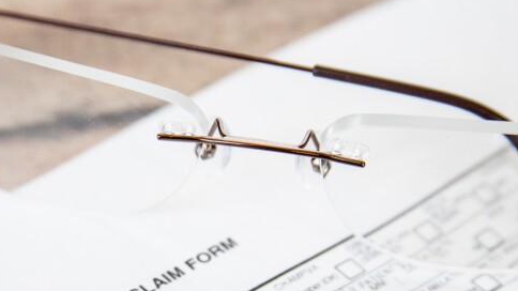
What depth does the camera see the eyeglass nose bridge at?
Somewhere near 0.173 meters.

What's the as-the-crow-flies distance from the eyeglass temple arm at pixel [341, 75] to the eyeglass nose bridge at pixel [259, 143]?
Around 0.021 meters, point to point.

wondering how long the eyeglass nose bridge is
Estimated 0.027 meters.

